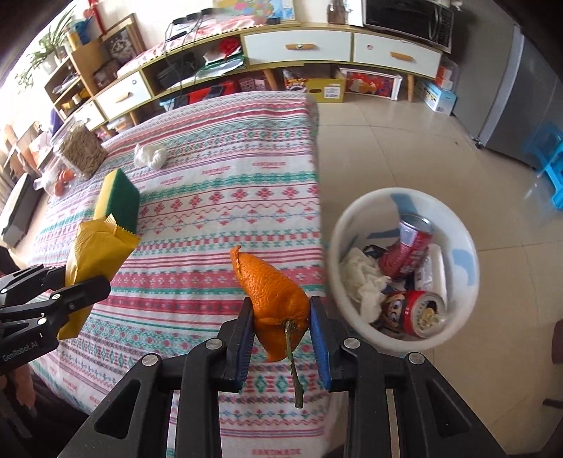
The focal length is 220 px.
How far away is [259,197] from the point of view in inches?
9.06

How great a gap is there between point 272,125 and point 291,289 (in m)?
0.282

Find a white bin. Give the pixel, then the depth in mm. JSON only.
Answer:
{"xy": [468, 282], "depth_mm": 179}

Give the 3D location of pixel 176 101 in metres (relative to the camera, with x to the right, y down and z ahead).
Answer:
(-0.538, -0.742, 0.815)

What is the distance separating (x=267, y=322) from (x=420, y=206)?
24.2cm

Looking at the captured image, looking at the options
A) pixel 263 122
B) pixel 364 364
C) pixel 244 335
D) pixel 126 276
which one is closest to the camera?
pixel 364 364

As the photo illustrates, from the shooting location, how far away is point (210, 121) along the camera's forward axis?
0.315 m

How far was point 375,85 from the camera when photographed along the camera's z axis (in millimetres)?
807

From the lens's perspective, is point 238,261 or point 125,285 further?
point 125,285

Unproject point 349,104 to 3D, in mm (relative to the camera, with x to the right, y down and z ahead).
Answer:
(316, -681, 831)

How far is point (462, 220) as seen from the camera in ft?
1.728

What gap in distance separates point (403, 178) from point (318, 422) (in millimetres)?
714

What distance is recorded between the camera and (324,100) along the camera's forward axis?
2.722 ft

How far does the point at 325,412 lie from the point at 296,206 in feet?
0.663

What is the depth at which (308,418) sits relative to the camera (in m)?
0.135

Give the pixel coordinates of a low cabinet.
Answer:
(299,46)

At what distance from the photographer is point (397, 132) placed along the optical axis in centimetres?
72.2

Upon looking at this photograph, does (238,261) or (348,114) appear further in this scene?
(348,114)

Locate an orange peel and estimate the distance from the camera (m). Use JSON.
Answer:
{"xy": [274, 296], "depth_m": 0.105}

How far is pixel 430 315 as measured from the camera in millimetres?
175
